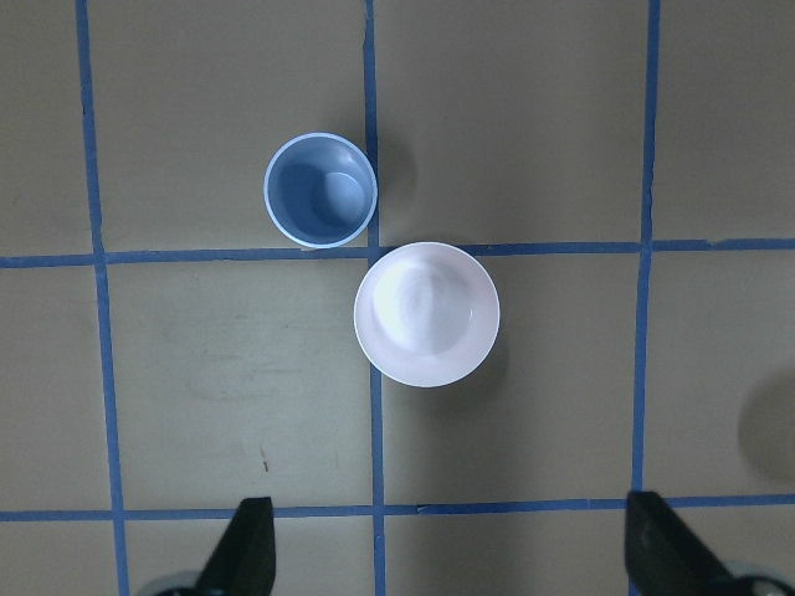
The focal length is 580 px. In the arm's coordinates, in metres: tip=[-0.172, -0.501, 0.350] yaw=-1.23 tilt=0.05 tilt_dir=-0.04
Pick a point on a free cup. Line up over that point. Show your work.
Free cup: pixel (318, 189)
Where the gripper would land: (411, 337)
Gap right in the picture ≈ -0.078 m
Gap up in the picture ≈ 0.132 m
Picture right, in the arm's axes = (cos(yaw), sin(yaw)) = (cos(-1.23), sin(-1.23)) = (0.334, -0.942)
Picture up, in the arm's axes = (-sin(yaw), cos(yaw)) = (0.942, 0.334)
Move = gap right · picture right + gap up · picture up = -0.078 · (0.334, -0.942) + 0.132 · (0.942, 0.334) = (0.098, 0.118) m
Goal = tip + move = (-0.172, -0.501) + (0.098, 0.118) = (-0.074, -0.383) m
Length of the move = √(0.098² + 0.118²) = 0.153 m
Lined up before moving (within 0.02 m)? 0.153 ≥ 0.02, so no
